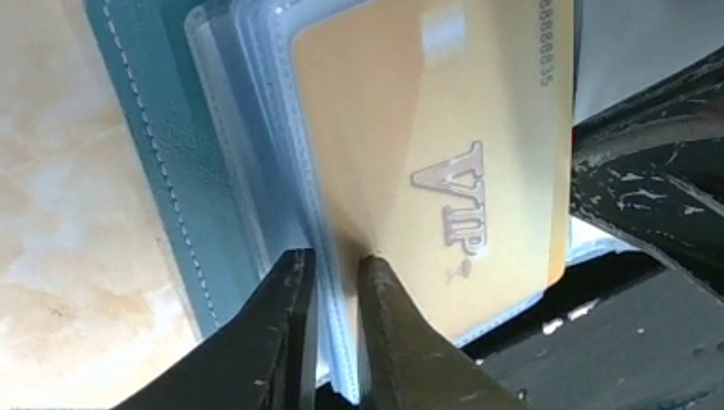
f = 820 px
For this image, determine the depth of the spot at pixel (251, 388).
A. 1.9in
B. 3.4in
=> B
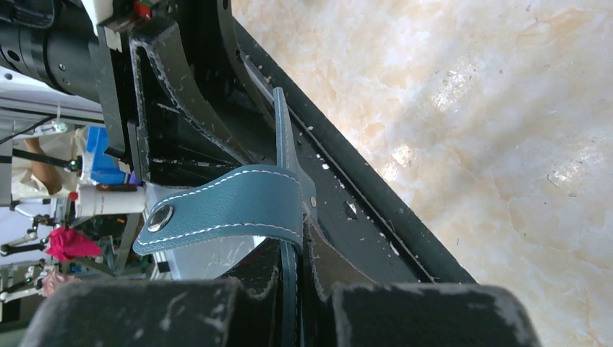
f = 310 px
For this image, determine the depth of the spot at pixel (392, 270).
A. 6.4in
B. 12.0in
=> B
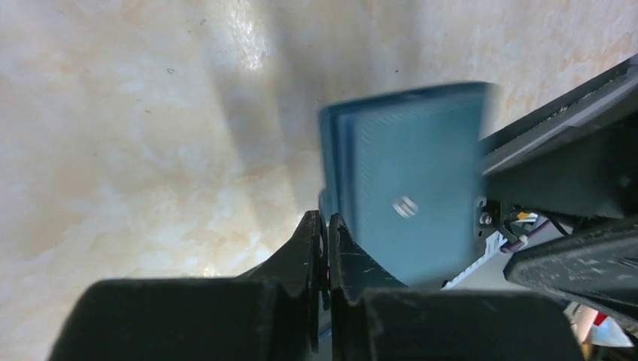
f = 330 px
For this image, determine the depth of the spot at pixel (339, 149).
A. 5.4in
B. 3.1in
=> A
